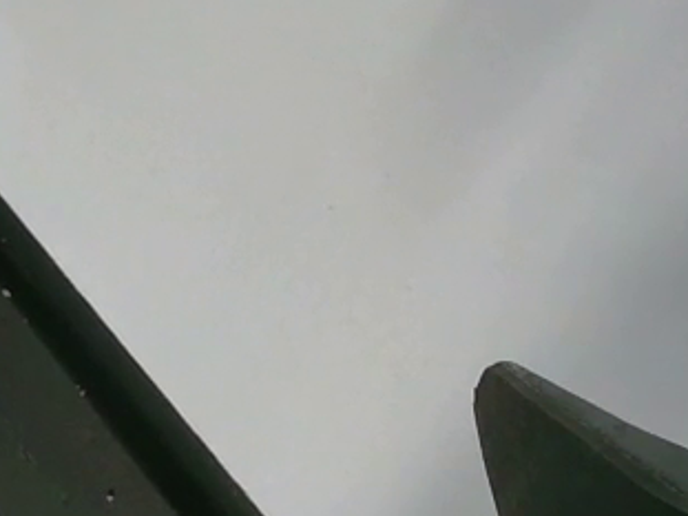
Query: Ranking the spot at <286, 220> and the spot at <576, 499> by distance from the camera, which comes out farther? Reply in plain English.
Result: Between the spot at <286, 220> and the spot at <576, 499>, the more distant from the lens is the spot at <286, 220>.
Query: Ranking the spot at <16, 105> and the spot at <226, 76> by distance from the camera, which comes out farther? Reply in plain English.
Result: Between the spot at <16, 105> and the spot at <226, 76>, the more distant from the lens is the spot at <16, 105>.
Query: Could you estimate how far the spot at <211, 415> is from the camera? Give it in millimetres. Reply in plain English.
Result: The camera sees the spot at <211, 415> at a depth of 404 mm.
